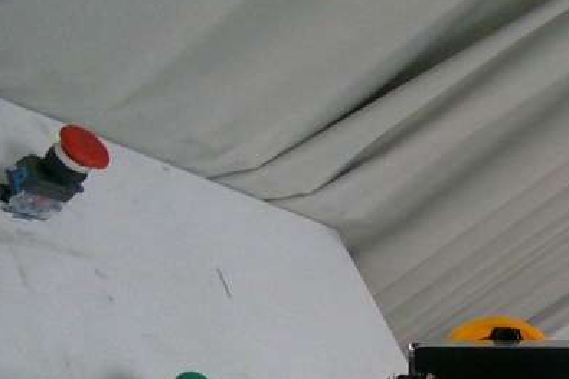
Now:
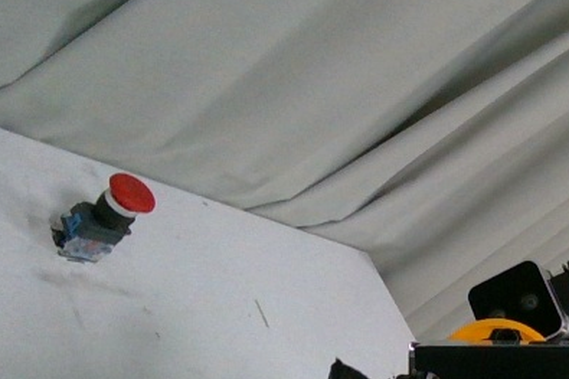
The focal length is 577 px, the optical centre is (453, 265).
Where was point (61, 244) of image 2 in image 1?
[5, 199]
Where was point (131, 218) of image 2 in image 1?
[83, 174]
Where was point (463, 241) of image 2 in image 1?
[433, 220]
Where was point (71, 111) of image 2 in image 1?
[18, 59]
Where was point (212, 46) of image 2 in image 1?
out of view
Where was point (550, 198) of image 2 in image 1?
[523, 178]
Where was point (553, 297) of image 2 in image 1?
moved
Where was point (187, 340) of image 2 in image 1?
[144, 306]
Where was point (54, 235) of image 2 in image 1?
out of view
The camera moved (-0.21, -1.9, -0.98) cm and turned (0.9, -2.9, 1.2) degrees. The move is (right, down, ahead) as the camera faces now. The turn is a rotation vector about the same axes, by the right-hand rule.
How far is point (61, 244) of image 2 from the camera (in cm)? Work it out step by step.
Same point in image 1: (5, 199)
Lens distortion: too large to triangulate
Estimated depth ≈ 45.6 cm
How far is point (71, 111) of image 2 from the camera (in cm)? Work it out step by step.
Same point in image 1: (18, 59)
Lens distortion: too large to triangulate
Estimated depth ≈ 48.9 cm
